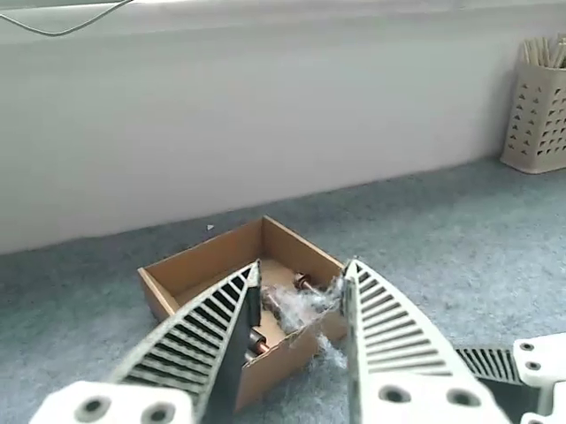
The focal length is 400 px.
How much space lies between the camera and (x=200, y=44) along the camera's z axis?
0.452 m

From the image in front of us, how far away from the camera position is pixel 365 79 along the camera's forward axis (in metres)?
0.537

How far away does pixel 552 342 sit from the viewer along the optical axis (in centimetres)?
16.1

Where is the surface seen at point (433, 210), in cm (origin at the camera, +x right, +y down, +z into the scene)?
(20.6, -0.2, 54.8)

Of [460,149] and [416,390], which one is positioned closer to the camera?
[416,390]

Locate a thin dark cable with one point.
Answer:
(55, 34)

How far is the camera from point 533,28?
0.580 metres

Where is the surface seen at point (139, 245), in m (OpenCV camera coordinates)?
(-0.182, 0.042, 0.506)

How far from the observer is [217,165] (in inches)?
20.94

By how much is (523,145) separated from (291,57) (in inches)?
15.66

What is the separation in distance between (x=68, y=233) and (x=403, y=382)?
20.86 inches

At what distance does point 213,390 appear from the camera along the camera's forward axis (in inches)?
3.28

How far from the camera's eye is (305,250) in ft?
1.345

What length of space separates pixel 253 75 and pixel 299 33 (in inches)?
2.90

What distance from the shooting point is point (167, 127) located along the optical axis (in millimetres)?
487

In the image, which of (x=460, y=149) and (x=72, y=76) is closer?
(x=72, y=76)

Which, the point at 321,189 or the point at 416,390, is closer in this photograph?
the point at 416,390

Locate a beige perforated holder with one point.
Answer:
(537, 116)

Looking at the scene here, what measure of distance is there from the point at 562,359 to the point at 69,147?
489 mm
